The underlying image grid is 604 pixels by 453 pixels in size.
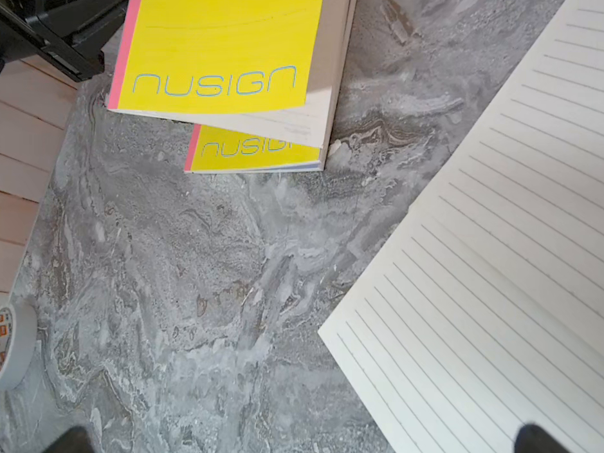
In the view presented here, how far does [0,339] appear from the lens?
1.713 ft

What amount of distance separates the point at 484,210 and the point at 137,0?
0.829 feet

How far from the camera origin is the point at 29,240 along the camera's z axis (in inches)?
24.22

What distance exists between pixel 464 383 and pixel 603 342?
0.063 m

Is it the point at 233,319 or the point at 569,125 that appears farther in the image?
the point at 233,319

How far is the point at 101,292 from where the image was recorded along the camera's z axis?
1.498 ft

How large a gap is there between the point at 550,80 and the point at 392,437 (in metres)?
0.193

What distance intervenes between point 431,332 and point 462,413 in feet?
0.125

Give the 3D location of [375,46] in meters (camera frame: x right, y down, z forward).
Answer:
(0.053, -0.122, 0.306)

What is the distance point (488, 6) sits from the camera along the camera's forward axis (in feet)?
0.843

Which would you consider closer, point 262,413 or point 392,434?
point 392,434

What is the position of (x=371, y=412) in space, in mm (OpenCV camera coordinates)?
(38, 95, 241)

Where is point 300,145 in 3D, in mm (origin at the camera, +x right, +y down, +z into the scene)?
(-2, -56, 313)

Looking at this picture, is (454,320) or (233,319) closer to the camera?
(454,320)

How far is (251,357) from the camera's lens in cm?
30.7

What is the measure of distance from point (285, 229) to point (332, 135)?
73mm

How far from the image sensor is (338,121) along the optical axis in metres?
0.310

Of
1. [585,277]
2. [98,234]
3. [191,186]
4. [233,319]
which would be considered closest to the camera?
[585,277]

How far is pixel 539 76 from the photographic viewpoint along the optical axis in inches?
8.83

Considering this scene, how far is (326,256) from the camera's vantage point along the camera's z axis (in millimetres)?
288

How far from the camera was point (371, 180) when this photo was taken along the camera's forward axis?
0.280 meters

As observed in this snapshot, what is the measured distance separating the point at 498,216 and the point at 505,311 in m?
0.045

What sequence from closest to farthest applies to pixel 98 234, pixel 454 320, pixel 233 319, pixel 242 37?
pixel 454 320, pixel 242 37, pixel 233 319, pixel 98 234
